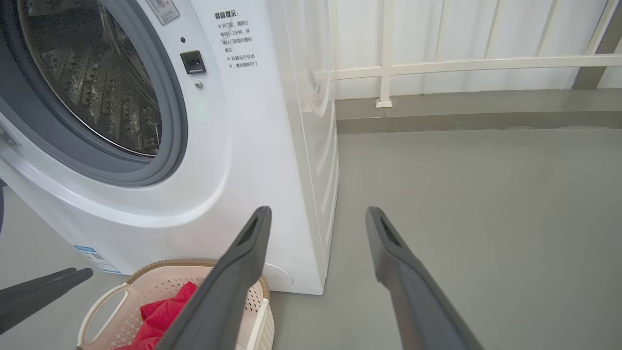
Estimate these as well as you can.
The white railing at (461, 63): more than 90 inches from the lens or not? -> no
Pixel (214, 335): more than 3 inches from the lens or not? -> no
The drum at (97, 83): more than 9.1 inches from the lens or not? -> yes
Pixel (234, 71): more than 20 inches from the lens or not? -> no
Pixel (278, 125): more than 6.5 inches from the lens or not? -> yes
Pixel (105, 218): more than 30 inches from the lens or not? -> no
